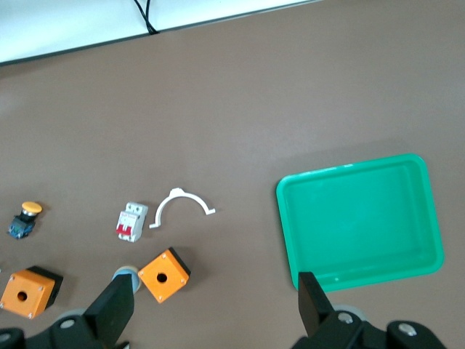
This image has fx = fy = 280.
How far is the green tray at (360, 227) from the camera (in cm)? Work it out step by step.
Real size ~ 33.0 cm
Edges: (284, 237), (435, 210)
Size in pixels = sqrt((435 - 284)**2 + (237 - 210)**2) = 153 px
Distance = focal length * real size / size in pixels = 280 * 33.0 / 153 = 60.4 cm
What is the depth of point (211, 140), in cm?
64.3
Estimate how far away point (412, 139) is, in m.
0.63
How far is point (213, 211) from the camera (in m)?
0.63
